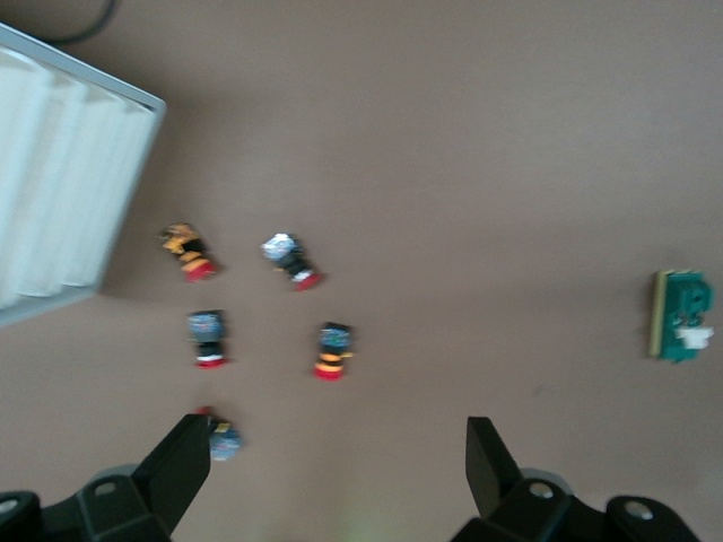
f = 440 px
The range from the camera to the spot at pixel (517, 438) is 25.6 inches.
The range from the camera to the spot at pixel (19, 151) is 15.2 inches.
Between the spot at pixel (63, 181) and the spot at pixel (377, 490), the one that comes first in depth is the spot at pixel (63, 181).
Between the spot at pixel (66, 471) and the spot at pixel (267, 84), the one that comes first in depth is the spot at pixel (267, 84).
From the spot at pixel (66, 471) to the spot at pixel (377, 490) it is 19.0 inches.
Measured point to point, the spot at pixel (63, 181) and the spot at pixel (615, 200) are 26.5 inches apart.
